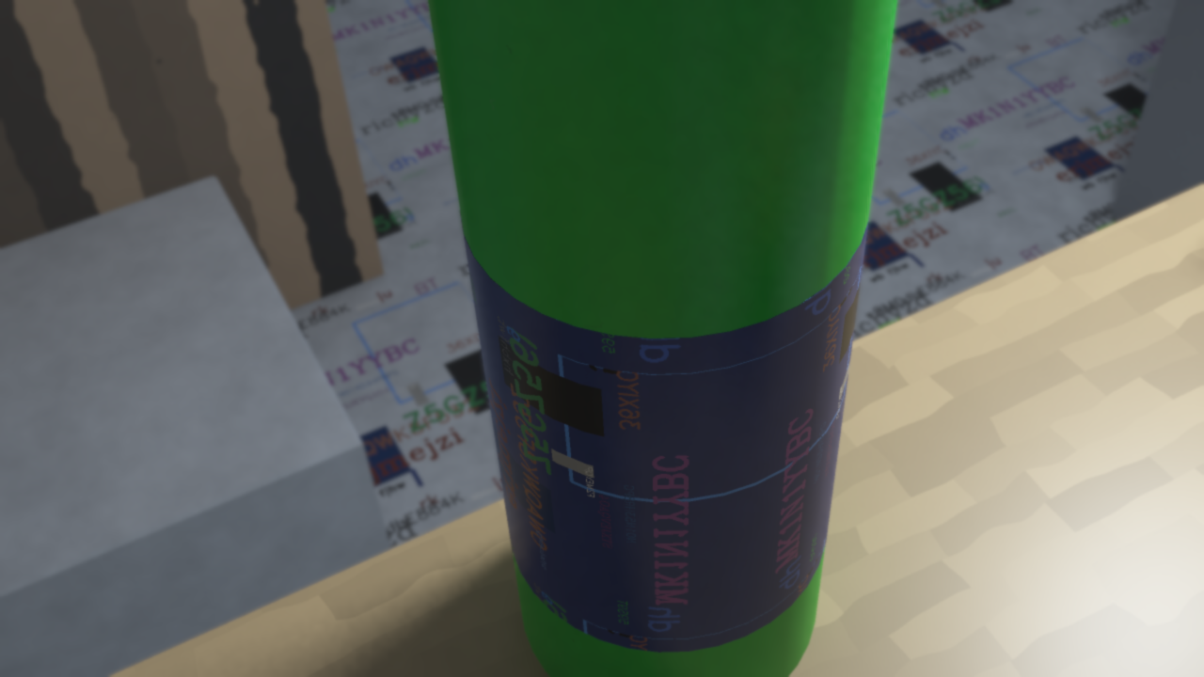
> How far is pixel column 760, row 430 from where the picture was taken? Roughly is fine.
I'd say 0.3 m.
> How far is pixel column 140, row 260 from where the picture was taken? Roughly is fine.
I'd say 1.5 m.
> How far is pixel column 348, row 357 from where the picture was taken? Roughly is fine.
I'd say 1.7 m.
> How far is pixel column 33, row 3 from where the picture was taken? Roughly is fine.
I'd say 1.4 m.
> How far is pixel column 307, row 476 from where the picture was taken? Roughly is fine.
I'd say 1.3 m.
> How far is pixel column 711, row 70 from where the picture was taken? Roughly is fine.
I'd say 0.2 m.
> What distance separates pixel column 770, row 644 from the camera? Roughly is fine.
It's 0.4 m away.
> Compute the norm of the vector from pixel column 140, row 260 to pixel column 348, row 357. Roughly is fine.
roughly 0.3 m
